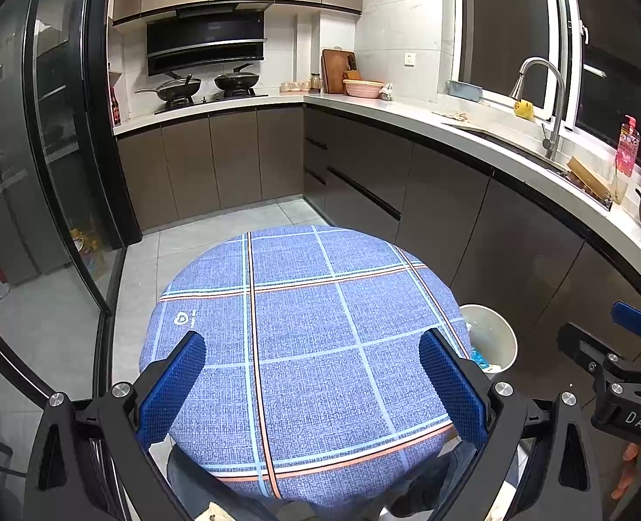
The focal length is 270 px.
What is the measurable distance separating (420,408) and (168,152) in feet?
5.726

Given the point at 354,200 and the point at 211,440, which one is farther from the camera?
the point at 354,200

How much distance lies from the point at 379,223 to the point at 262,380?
1.013m

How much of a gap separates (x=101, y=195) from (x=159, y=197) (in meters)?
0.417

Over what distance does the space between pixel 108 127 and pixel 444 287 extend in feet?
5.806

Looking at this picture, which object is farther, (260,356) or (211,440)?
(260,356)

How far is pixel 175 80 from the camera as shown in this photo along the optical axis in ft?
4.134

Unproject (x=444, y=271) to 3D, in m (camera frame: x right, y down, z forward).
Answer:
(0.458, 0.041, 0.917)

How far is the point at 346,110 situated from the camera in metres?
1.176

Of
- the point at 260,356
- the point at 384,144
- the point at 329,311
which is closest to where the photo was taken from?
the point at 260,356

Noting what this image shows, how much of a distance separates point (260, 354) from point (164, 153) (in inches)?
60.90

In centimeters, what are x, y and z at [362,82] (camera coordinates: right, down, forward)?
(28.2, -117.6, 147.7)

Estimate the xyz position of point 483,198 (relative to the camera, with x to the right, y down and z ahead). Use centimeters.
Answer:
(48.8, -18.5, 68.0)

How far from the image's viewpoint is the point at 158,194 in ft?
4.895

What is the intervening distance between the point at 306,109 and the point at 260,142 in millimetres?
371

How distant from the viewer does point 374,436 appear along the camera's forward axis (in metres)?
0.276

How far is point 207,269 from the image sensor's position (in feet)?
1.675

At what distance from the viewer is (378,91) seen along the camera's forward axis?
1.525 meters

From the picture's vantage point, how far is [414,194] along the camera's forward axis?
3.162 feet

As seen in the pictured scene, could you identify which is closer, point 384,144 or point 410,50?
point 384,144

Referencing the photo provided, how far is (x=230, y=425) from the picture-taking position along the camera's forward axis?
279 mm

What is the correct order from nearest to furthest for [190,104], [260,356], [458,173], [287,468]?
[287,468]
[260,356]
[458,173]
[190,104]

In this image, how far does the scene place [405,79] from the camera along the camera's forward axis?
139.0cm
